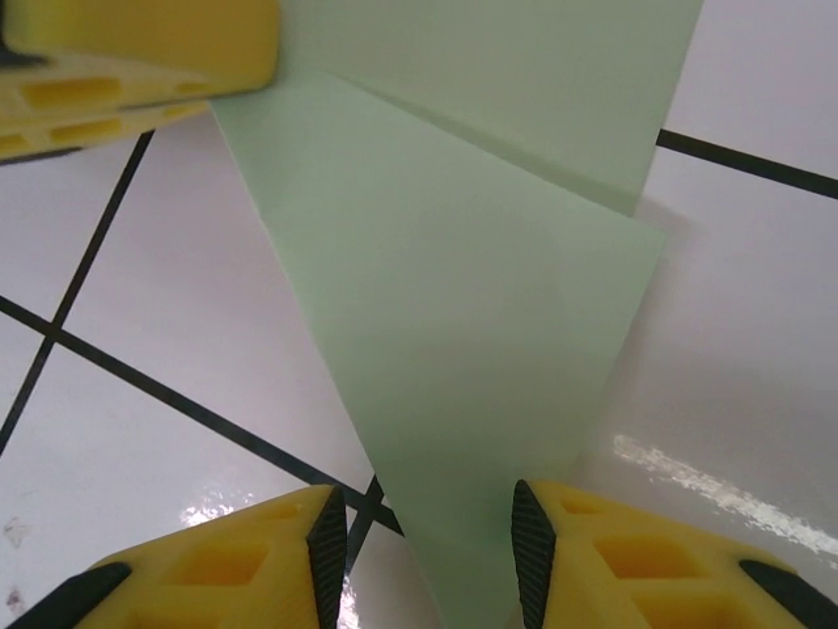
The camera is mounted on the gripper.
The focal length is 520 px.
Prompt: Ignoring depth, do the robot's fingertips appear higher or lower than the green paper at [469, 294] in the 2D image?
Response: Lower

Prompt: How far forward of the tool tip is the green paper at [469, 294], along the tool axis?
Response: 0.039 m

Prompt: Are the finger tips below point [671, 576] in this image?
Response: No

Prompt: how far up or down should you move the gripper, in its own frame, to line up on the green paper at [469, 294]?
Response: Up by 0.026 m

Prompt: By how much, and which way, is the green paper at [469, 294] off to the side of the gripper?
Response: Right by 0.009 m

